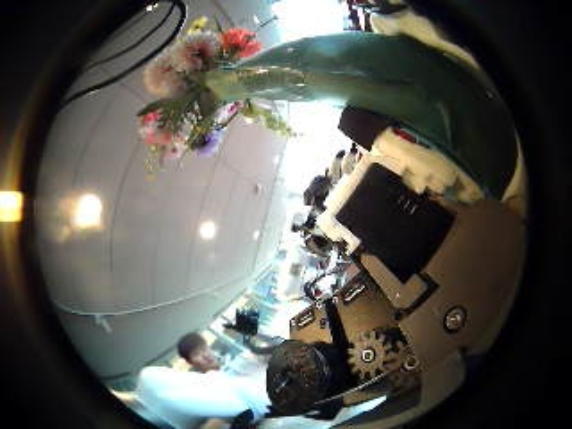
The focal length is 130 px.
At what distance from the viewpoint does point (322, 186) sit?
28.1 cm
